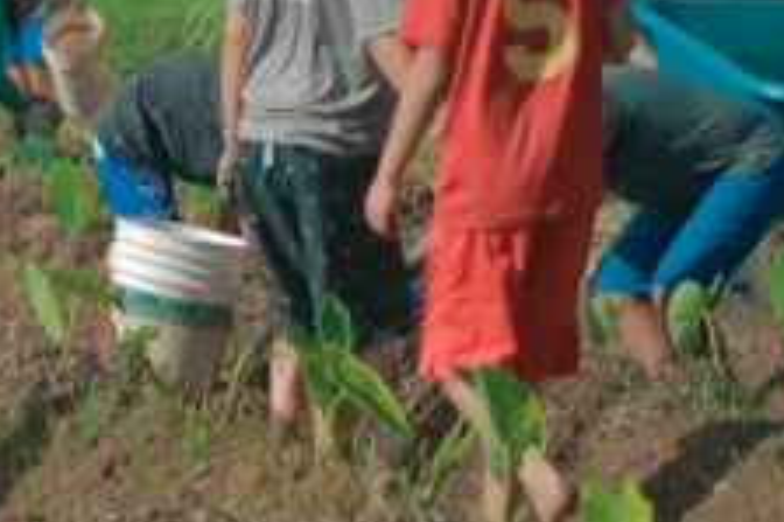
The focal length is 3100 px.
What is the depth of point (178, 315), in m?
6.422
